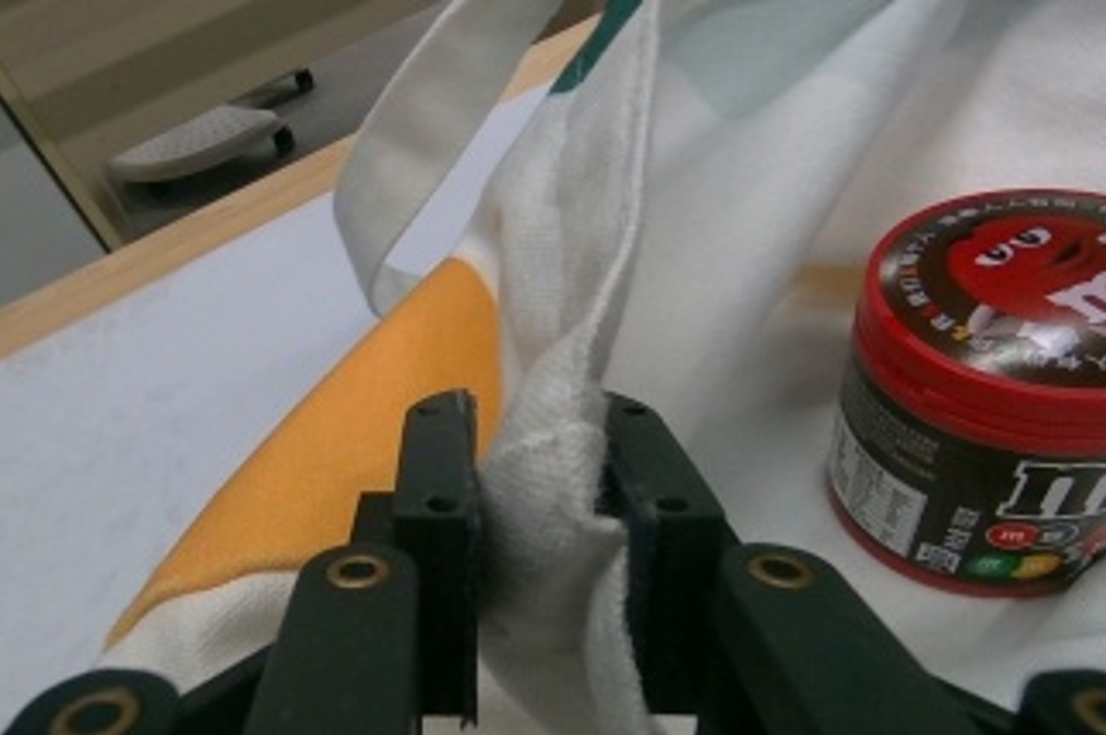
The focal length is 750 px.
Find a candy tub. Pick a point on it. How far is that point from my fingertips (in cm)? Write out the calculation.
Where the fingertips would meet: at (514, 461), depth ≈ 11.4 cm
Candy tub: at (1011, 396), depth ≈ 13.5 cm
Ahead = object depth - fingertip depth = 13.5 - 11.4 = 2.1 cm
Right of the fingertips ≈ 9.3 cm
Down from the fingertips ≈ -1.0 cm
Total distance = √(ahead² + right² + down²) = √(2.1² + 9.3² + (-1.0)²) = 9.6 cm
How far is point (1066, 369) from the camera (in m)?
0.133
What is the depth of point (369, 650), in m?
0.060
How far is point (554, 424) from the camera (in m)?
0.085
